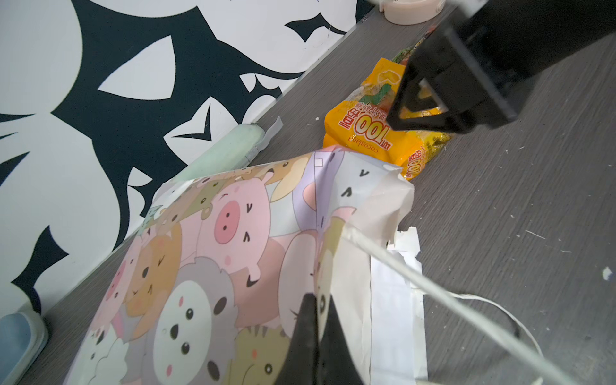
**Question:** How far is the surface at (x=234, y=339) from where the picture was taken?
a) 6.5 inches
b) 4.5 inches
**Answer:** b)

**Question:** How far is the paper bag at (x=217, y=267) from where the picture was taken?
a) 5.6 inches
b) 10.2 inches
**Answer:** a)

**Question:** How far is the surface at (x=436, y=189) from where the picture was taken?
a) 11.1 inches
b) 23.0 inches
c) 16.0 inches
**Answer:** a)

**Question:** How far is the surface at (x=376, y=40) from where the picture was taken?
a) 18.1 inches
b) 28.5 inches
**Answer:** a)

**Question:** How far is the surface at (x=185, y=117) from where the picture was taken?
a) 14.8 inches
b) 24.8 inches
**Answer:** a)

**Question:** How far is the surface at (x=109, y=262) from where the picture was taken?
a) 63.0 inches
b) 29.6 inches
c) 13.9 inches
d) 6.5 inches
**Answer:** c)

